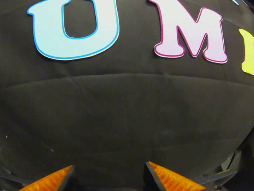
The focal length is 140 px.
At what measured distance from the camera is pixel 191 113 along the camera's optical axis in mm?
538

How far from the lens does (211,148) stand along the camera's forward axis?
0.657 m

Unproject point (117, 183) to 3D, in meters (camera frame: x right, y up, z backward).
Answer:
(-0.042, -0.590, -0.645)

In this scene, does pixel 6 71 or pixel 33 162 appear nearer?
pixel 6 71

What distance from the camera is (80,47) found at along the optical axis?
388 mm

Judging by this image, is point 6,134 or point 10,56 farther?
point 6,134

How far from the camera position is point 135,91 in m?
0.469

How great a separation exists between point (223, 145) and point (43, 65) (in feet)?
3.500

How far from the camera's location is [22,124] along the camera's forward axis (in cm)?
43.2

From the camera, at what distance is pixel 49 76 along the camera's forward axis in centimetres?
39.8

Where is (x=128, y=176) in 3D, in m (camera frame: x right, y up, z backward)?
(0.020, -0.506, -0.628)

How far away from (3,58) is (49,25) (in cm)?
22.8

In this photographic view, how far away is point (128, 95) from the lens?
471 mm

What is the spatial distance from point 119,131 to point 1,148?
658 mm

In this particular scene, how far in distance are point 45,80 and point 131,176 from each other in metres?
0.700

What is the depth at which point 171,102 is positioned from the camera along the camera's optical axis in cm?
50.7

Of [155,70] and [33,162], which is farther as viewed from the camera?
[33,162]
